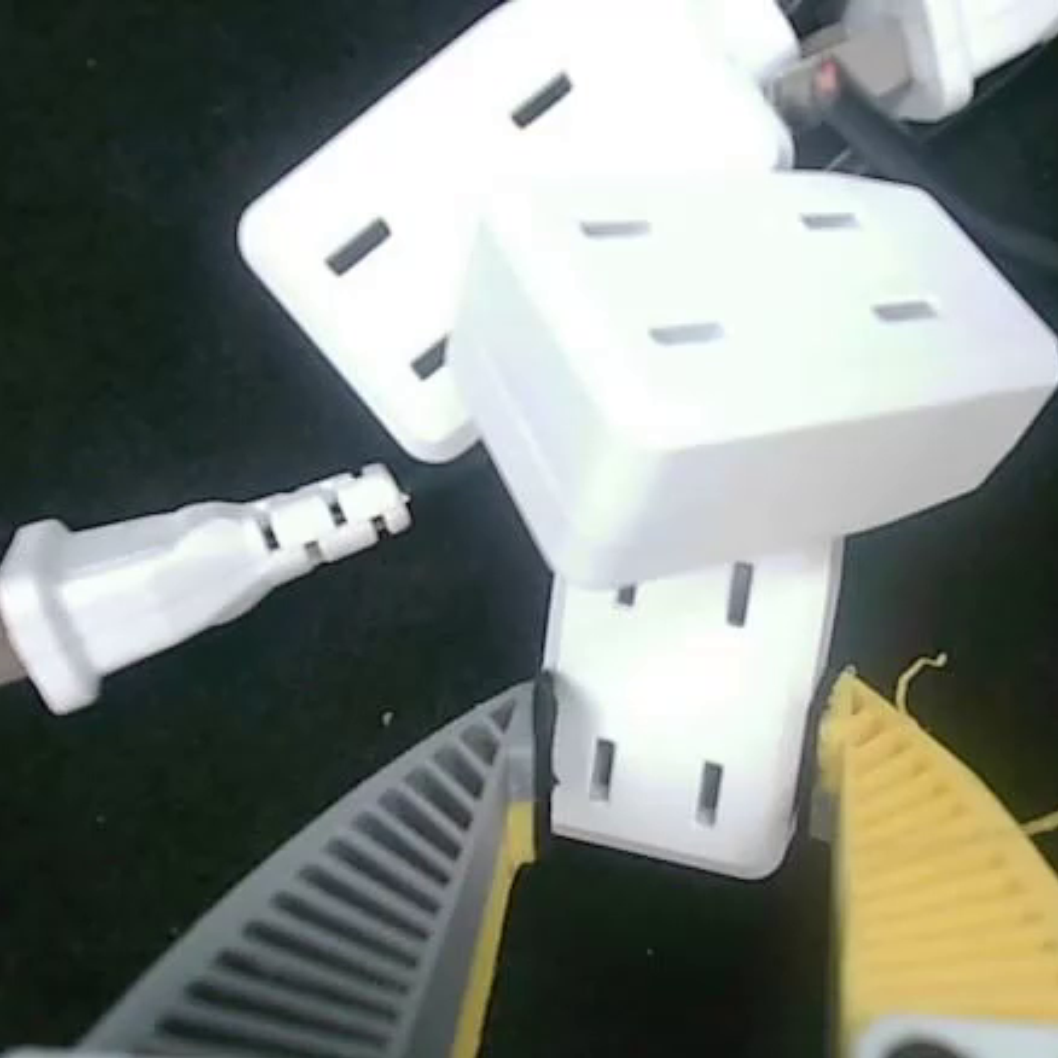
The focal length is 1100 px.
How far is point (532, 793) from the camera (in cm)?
11.9
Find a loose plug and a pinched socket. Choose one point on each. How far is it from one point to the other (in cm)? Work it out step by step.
Loose plug: pixel (182, 583), depth ≈ 13.7 cm
Pinched socket: pixel (682, 752), depth ≈ 13.5 cm
Gap in the image plane ≈ 6.5 cm
Depth gap = 13.7 − 13.5 = 0.2 cm
Straight-line distance = √(gap in the image plane² + depth gap²) = √(6.5² + 0.2²) = 6.5 cm
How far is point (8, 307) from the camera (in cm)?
15.9
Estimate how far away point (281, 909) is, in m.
0.09
